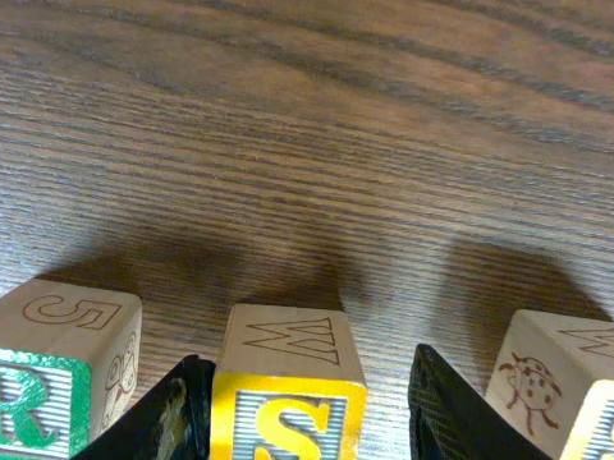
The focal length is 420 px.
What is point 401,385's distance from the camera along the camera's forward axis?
4.65 inches

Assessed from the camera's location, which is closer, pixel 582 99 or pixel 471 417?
pixel 471 417

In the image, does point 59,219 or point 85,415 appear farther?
point 59,219

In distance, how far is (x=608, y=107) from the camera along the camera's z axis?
100 mm

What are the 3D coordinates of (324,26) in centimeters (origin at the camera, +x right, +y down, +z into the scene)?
(0.4, -4.6, 9.3)

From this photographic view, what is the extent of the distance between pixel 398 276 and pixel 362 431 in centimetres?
4.9

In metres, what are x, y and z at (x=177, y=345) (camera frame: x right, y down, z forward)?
(-0.035, 0.032, 0.112)

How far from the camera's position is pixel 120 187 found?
0.100m

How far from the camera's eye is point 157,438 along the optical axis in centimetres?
7.2

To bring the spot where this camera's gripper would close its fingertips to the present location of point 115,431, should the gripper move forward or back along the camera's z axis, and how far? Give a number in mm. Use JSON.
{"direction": "back", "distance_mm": 33}

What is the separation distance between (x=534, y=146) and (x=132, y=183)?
98 millimetres

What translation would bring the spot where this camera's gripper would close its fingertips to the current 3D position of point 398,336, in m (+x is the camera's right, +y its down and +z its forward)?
(0.028, -0.005, 0.019)

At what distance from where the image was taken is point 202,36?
9.2cm

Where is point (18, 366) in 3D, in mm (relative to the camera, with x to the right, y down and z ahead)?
(-56, 26, 78)

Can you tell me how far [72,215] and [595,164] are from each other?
5.13 inches

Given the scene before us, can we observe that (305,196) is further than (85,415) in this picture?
Yes

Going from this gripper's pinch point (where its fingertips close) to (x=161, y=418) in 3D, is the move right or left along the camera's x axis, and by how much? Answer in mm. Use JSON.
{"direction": "left", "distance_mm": 22}

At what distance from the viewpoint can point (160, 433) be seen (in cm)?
7.2

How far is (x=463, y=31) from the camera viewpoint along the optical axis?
9.4 cm

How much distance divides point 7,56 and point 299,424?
0.338 feet

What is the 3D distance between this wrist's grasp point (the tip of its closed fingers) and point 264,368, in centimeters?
1.6

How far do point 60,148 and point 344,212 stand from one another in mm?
70

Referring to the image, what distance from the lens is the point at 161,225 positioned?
103 millimetres

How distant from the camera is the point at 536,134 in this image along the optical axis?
10.1cm

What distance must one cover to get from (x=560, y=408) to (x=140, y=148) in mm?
112
